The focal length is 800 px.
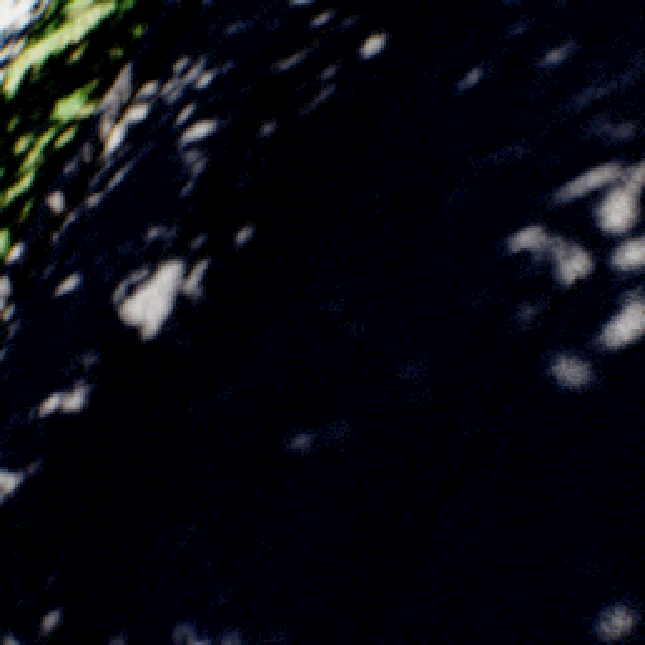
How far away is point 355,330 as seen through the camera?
4.30 m

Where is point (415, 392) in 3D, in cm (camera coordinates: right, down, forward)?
(48, 34, 391)

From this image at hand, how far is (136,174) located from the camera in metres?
6.24

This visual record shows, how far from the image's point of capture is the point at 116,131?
6656mm

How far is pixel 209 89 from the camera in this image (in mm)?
6026

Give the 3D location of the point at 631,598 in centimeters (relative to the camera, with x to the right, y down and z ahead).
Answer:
(120, 105, 294)

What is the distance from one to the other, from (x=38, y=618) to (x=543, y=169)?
4.00m

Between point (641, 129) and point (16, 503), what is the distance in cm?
462

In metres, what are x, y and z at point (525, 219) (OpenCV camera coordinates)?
(1.02, -0.51, 3.84)

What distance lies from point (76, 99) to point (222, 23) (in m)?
1.54

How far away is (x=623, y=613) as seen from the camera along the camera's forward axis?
9.66 feet

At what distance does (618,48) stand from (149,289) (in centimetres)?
335

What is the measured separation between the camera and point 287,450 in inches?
170

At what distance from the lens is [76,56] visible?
7.29 meters

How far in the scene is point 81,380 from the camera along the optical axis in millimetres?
5743

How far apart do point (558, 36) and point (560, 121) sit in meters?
0.54

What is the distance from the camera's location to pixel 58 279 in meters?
6.40
